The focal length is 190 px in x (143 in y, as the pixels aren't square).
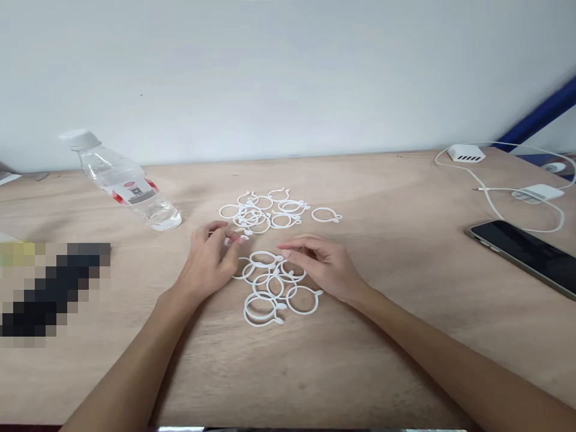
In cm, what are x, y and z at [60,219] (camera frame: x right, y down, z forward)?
(-51.0, 1.0, 33.9)

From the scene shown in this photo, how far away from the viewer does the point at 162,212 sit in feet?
1.04

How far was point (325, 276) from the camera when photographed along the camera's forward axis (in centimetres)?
22.3

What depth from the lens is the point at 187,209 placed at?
37.8cm

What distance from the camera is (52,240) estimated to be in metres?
0.31

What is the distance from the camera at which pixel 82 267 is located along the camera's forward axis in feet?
0.87

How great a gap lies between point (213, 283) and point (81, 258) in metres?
0.26

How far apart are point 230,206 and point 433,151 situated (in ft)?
2.01

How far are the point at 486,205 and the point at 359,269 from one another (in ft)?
1.06

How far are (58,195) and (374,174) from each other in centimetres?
79.8

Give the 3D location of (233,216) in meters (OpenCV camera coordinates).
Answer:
(-0.110, 0.000, 0.358)

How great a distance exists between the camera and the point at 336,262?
0.24m

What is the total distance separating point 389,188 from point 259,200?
287 millimetres

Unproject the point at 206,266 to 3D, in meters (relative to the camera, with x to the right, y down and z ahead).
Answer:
(-0.102, 0.083, 0.221)

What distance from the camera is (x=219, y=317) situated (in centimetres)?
23.8

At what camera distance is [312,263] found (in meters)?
0.23

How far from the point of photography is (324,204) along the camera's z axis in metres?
0.40
